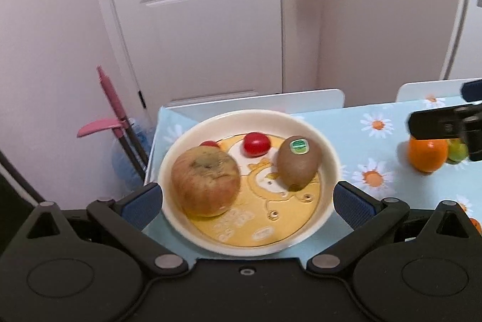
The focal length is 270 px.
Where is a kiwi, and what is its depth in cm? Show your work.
Pixel: (299, 161)
Edge pixels: (287, 189), (307, 138)
Size in the image = sqrt((307 - 287)^2 + (189 - 138)^2) = 55 px
Physical size ≈ 6.2 cm
Distance = focal length * physical size / size in the image = 270 * 6.2 / 55 = 30.4 cm
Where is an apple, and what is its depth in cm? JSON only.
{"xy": [205, 180], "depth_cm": 23.6}
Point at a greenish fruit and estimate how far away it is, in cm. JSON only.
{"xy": [457, 152], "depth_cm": 28.1}
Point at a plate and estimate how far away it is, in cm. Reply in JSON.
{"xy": [251, 248], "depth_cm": 22.4}
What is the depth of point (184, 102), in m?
1.420
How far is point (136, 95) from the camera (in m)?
1.337
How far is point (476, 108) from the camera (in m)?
0.102
